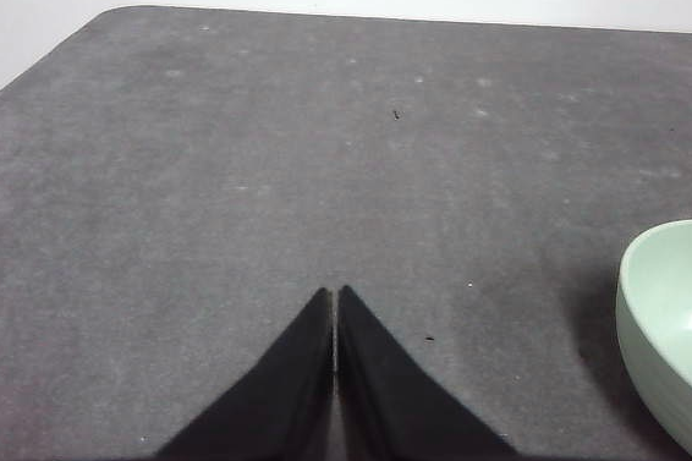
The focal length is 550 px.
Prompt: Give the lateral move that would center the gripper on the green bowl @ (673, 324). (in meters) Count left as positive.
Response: -0.166

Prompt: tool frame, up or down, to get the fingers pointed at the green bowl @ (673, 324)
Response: down

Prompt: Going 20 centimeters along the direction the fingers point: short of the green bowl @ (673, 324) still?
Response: No.

